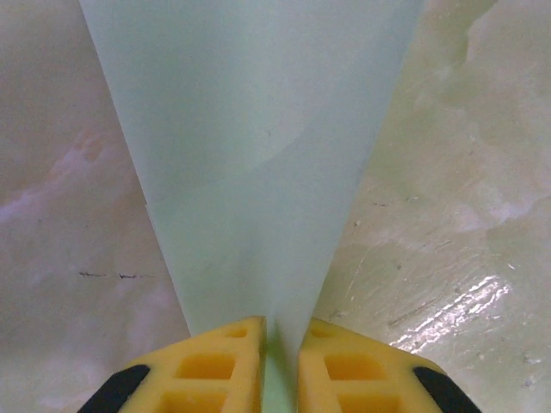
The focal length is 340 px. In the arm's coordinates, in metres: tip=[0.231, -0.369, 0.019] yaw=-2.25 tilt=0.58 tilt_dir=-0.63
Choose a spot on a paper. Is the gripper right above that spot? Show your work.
Paper: at (251, 103)
Spot straight below the gripper: (279, 311)
Offset right in the image ~ -0.008 m
Offset up in the image ~ 0.061 m
Image right, in the arm's axes = (cos(yaw), sin(yaw)) = (cos(-2.25), sin(-2.25)) = (-0.628, -0.778)
Image up, in the arm's axes = (-sin(yaw), cos(yaw)) = (0.778, -0.628)
Move = offset right * image right + offset up * image up = -0.008 * (-0.628, -0.778) + 0.061 * (0.778, -0.628) = (0.052, -0.032) m
New position = tip + move = (0.231, -0.369) + (0.052, -0.032) = (0.283, -0.401) m
Distance to move = sqrt(0.052**2 + (-0.032)**2) = 0.061 m
Lined up (within 0.02 m)? 0.061 >= 0.02, so no
